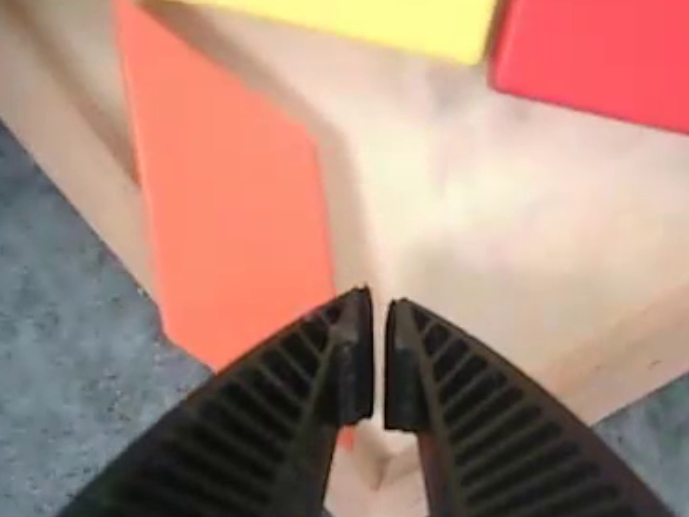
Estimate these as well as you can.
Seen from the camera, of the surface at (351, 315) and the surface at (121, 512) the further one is the surface at (351, 315).
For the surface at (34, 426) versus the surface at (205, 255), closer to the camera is the surface at (205, 255).
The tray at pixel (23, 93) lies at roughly 12.9 cm from the camera.
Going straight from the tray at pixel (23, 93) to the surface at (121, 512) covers 6.9 cm.
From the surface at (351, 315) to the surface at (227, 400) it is 2.3 cm.
